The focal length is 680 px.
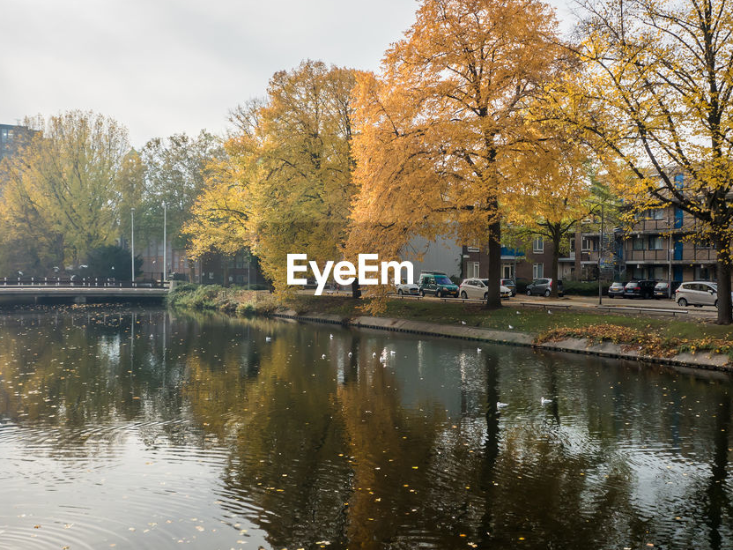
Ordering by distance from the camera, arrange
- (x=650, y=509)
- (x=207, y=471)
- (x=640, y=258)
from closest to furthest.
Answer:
(x=650, y=509) → (x=207, y=471) → (x=640, y=258)

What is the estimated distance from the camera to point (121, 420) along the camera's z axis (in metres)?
16.8

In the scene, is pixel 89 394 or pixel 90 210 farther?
pixel 90 210

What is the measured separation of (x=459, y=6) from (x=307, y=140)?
53.8 feet

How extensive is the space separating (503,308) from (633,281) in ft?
98.7

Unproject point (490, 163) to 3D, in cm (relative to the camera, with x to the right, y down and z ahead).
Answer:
(610, -547, 3263)

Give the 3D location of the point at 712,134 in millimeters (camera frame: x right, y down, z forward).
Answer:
(13173, -5362, 24611)

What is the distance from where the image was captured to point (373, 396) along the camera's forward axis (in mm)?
19605

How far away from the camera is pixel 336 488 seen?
11.1 meters

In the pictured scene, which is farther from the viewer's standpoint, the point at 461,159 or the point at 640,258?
the point at 640,258

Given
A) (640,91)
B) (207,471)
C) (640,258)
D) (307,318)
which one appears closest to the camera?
(207,471)

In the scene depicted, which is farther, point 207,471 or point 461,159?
point 461,159

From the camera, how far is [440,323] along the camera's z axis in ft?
127

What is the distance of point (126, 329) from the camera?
4430cm

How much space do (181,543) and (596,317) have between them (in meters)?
27.0

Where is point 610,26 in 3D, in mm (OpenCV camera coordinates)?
(10194, -10379, 27339)

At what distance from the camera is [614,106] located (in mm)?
26385

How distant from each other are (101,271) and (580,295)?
176ft

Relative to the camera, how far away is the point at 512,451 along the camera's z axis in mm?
13226

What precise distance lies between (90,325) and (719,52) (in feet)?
133

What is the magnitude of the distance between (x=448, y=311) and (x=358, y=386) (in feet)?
63.2

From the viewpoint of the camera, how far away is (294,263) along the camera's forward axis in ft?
154

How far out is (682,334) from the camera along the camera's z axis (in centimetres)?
2652
